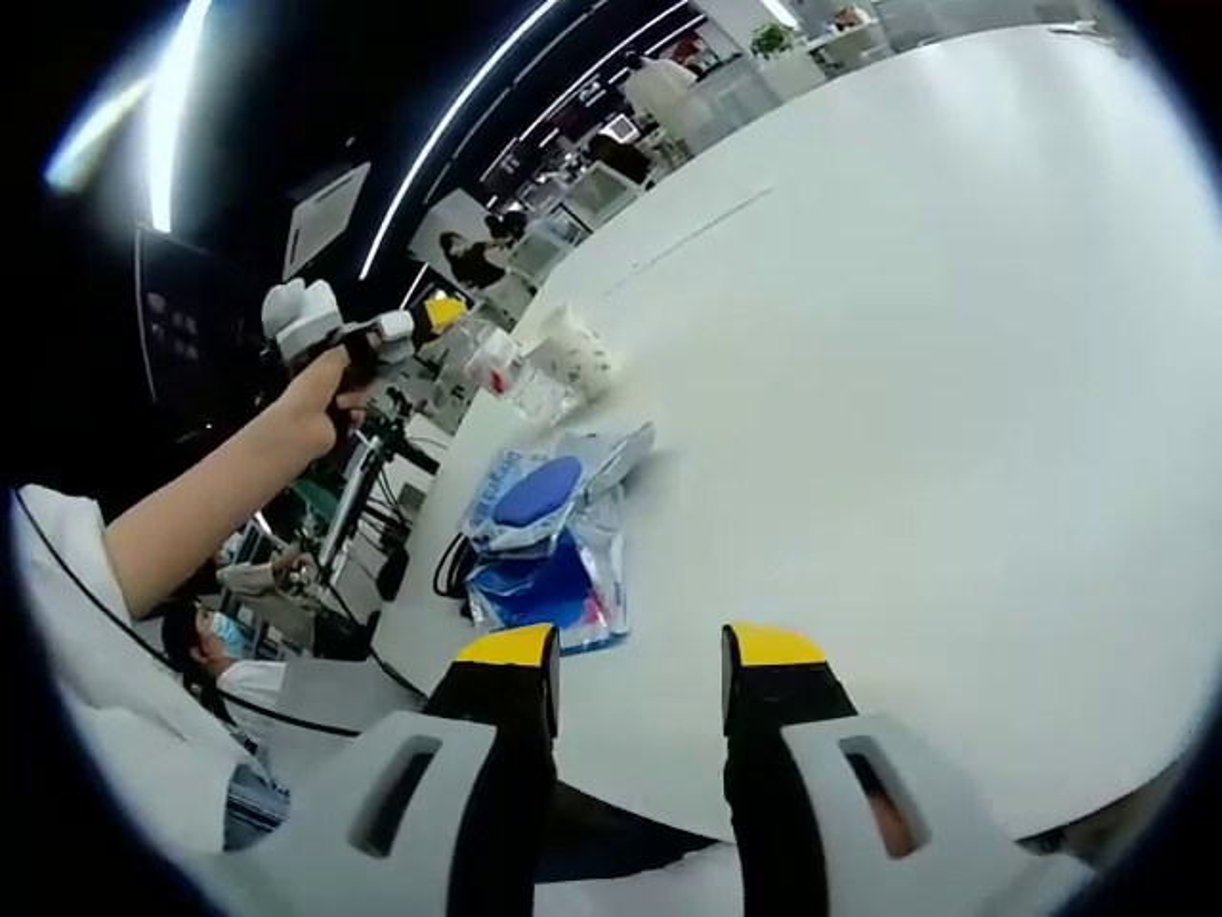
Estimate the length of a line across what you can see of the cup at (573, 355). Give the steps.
True size ≈ 5.4 cm
Endpoints: (552, 377), (594, 335)
Apparent size = sqrt((594 - 552)^2 + (377 - 335)^2) = 59 px
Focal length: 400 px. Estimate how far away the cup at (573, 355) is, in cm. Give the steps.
Distance from the camera = focal length * true size / apparent size = 400 * 5.4 / 59 = 36.6 cm
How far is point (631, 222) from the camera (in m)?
0.804
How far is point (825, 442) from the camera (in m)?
0.179
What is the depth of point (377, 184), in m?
2.843
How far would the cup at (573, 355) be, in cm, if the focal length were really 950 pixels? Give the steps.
Distance from the camera = focal length * true size / apparent size = 950 * 5.4 / 59 = 86.9 cm
